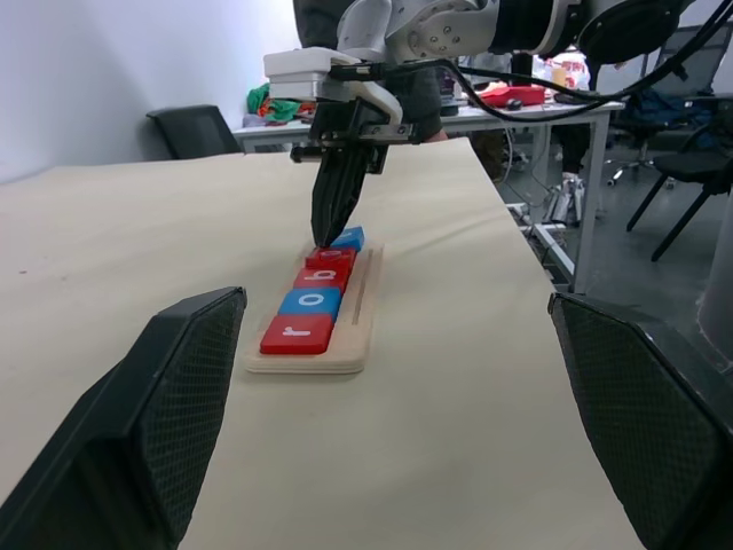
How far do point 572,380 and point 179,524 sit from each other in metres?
0.078

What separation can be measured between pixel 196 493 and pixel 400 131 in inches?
11.37

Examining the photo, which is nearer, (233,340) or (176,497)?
(176,497)

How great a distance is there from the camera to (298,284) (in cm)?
25.9

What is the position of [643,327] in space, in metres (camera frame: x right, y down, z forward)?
(0.045, 0.008, 0.072)

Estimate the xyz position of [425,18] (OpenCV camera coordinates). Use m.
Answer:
(0.042, -0.180, 0.309)

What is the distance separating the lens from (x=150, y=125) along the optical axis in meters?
0.977

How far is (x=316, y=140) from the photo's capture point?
30.9cm

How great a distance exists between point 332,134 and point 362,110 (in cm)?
2.6

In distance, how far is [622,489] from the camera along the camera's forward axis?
2.91 inches

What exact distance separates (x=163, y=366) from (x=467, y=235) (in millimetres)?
280

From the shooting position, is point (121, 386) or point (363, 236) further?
point (363, 236)

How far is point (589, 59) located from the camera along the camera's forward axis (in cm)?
31.1

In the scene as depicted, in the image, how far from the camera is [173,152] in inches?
37.64

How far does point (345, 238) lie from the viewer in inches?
11.53

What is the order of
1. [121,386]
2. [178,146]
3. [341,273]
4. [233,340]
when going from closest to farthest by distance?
1. [121,386]
2. [233,340]
3. [341,273]
4. [178,146]

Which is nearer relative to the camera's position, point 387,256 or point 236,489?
point 236,489

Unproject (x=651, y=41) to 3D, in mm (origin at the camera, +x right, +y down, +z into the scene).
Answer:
(187, -154, 288)

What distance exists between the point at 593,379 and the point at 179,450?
0.072 meters

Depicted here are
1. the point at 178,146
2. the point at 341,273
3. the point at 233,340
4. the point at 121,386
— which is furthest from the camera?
the point at 178,146

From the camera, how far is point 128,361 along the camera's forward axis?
64 millimetres

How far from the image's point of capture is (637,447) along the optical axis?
0.070m
